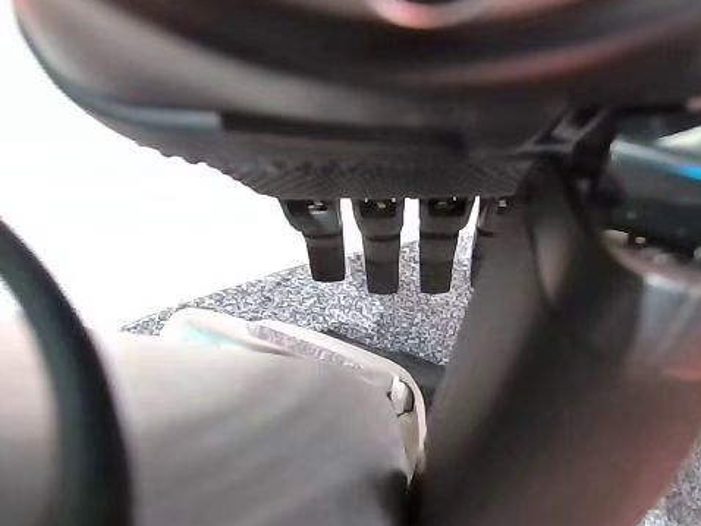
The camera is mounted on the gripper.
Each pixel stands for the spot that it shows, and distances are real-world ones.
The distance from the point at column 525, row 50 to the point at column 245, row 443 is 0.08 metres.
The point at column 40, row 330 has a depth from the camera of 0.07 metres.
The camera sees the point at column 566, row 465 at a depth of 0.06 metres.
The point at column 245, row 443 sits 0.08 metres from the camera.
